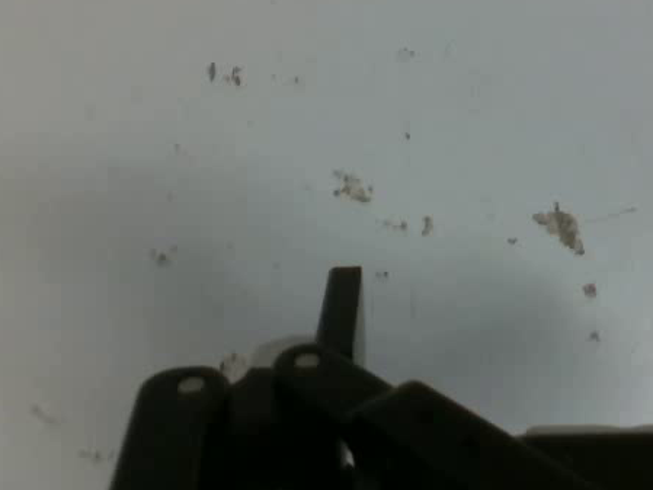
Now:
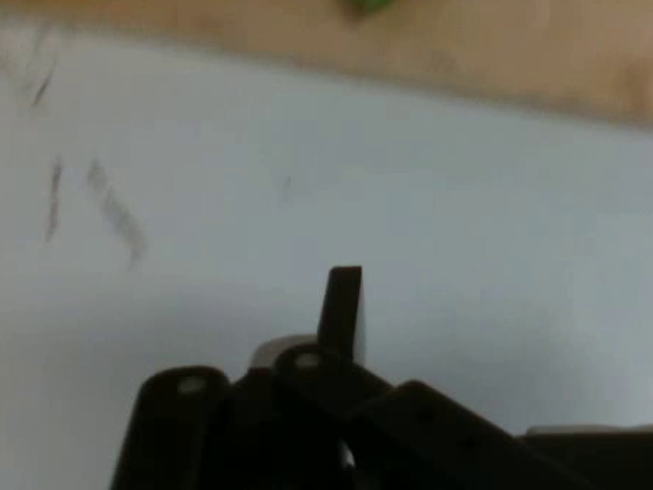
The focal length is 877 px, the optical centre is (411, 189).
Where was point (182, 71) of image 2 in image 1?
out of view
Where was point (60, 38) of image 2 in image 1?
out of view
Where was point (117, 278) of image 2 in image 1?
out of view
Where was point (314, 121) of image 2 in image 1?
out of view
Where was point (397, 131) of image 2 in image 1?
out of view
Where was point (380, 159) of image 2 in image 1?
out of view
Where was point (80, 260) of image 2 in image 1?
out of view
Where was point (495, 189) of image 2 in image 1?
out of view
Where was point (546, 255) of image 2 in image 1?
out of view
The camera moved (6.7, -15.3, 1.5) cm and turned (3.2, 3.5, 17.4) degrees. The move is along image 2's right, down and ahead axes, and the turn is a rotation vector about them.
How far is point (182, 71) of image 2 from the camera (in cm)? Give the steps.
Same point in image 1: out of view, so can't triangulate
Depth ≈ 32.5 cm
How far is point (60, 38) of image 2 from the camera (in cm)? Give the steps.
Same point in image 1: out of view, so can't triangulate
Depth ≈ 33.4 cm
